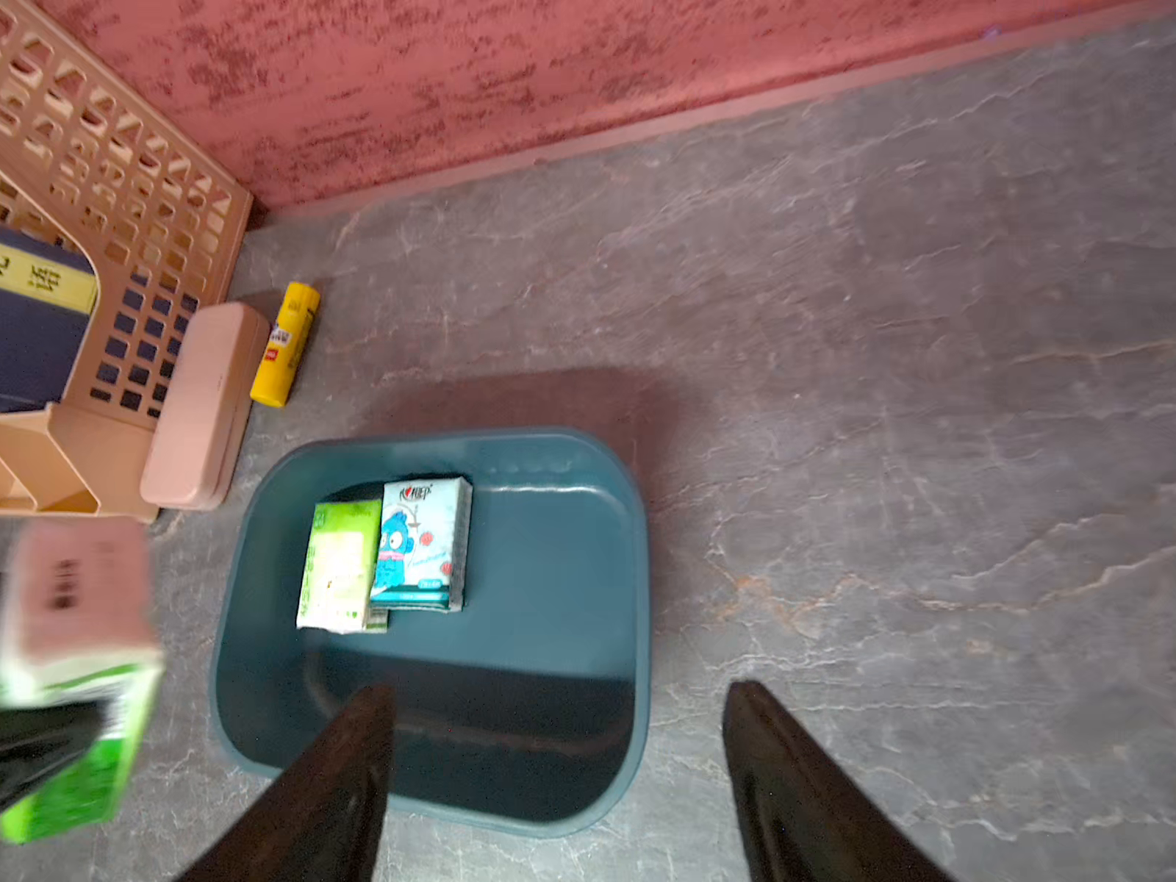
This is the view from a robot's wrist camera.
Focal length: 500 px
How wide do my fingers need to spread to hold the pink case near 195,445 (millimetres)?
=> 72 millimetres
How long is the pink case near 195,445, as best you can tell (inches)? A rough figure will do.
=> 6 inches
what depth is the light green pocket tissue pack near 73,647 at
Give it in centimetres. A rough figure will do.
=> 12 centimetres
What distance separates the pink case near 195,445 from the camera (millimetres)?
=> 389 millimetres
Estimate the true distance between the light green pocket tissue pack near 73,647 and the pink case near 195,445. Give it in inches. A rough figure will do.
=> 12 inches
